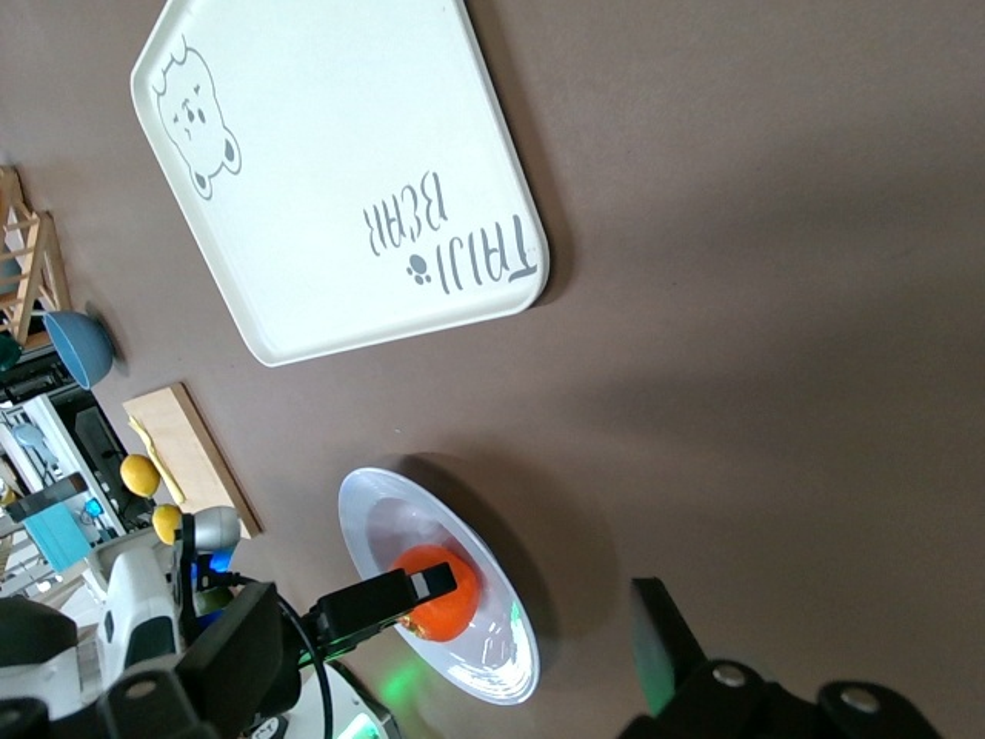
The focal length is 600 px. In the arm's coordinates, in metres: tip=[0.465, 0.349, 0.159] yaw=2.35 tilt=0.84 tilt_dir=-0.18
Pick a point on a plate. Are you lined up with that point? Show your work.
Plate: pixel (368, 508)
Where the gripper would land, going straight down: (708, 362)
Gap right in the image: about -0.242 m
Gap up in the image: about -0.222 m
Image right, in the arm's axes = (cos(yaw), sin(yaw)) = (cos(2.35), sin(2.35)) = (-0.703, 0.711)
Image up, in the arm's axes = (-sin(yaw), cos(yaw)) = (-0.711, -0.703)
Move = gap right * image right + gap up * image up = -0.242 * (-0.703, 0.711) + (-0.222) * (-0.711, -0.703) = (0.328, -0.016) m
Target = tip + move = (0.465, 0.349) + (0.328, -0.016) = (0.793, 0.333) m
Distance to move = sqrt(0.328^2 + (-0.016)^2) = 0.328 m
Lined up (within 0.02 m)? 0.328 >= 0.02, so no
